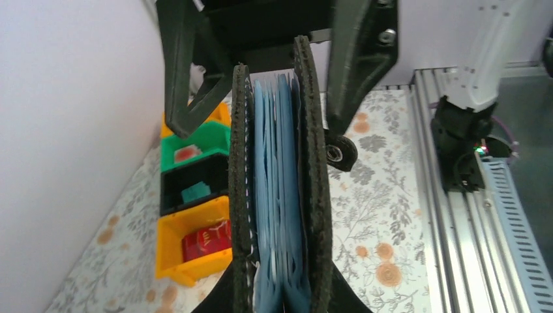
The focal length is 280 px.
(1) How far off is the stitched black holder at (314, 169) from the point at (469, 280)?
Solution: 0.514 meters
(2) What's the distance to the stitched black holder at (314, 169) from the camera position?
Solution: 0.058 meters
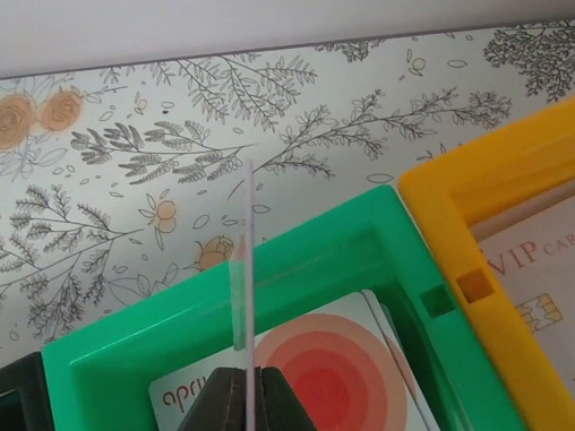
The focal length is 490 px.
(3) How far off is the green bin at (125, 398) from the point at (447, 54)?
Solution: 0.198 meters
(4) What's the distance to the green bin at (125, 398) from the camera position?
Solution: 0.159 meters
